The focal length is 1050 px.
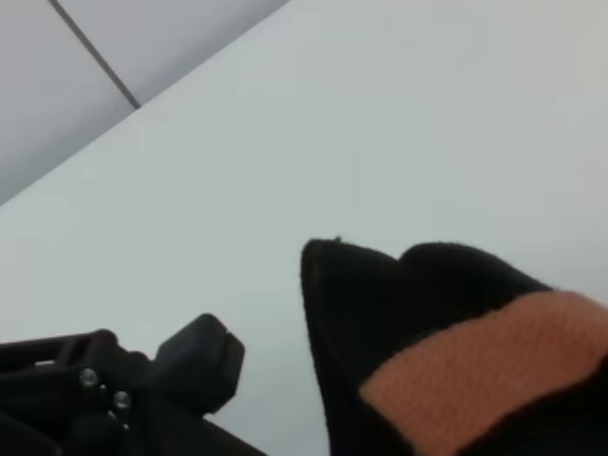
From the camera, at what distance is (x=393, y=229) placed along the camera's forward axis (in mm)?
492

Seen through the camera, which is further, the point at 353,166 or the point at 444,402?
the point at 353,166

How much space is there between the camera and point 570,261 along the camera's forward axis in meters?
0.434

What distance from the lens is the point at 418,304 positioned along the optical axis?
219mm

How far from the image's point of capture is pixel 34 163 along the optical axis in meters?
0.684

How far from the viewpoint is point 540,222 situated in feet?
1.489

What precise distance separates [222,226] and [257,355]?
9.5cm

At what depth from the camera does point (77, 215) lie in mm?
620

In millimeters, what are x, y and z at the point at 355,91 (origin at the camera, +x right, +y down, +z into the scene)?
(27, -73, 571)

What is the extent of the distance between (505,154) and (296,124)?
5.21 inches

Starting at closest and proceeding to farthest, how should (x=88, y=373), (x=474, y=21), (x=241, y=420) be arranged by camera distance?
(x=88, y=373) < (x=241, y=420) < (x=474, y=21)

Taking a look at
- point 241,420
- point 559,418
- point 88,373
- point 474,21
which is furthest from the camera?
point 474,21

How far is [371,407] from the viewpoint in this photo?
0.659 ft

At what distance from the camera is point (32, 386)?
25.0 centimetres

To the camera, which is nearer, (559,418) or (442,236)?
(559,418)

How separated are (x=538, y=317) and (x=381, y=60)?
0.388 metres

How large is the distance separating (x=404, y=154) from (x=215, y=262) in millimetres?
109

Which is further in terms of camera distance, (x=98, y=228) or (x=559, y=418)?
(x=98, y=228)

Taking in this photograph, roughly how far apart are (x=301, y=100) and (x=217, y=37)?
112mm

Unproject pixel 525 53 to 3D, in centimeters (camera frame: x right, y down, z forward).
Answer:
(10.8, -8.5, 52.9)

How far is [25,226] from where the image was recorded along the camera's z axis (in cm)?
63.8

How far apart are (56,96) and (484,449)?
0.520 meters

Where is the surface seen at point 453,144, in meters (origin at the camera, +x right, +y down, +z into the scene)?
(0.071, -0.040, 0.510)
